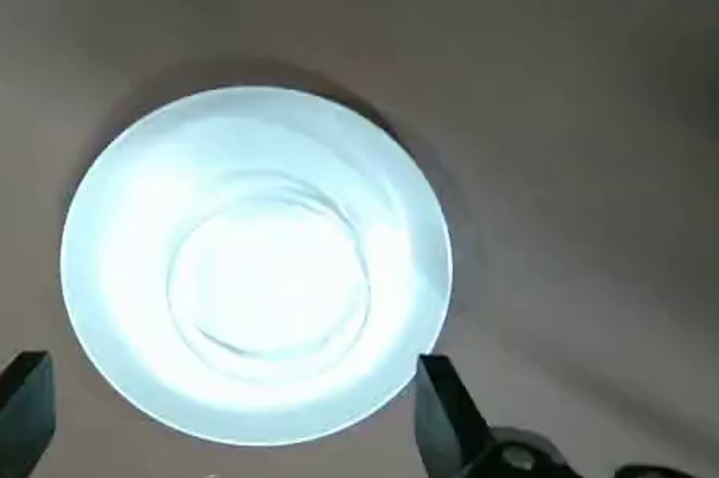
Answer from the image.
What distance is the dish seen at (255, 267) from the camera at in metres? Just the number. 0.301
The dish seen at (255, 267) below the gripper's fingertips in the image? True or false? false
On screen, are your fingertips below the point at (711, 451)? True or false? false
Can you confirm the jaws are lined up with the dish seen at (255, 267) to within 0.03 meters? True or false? true
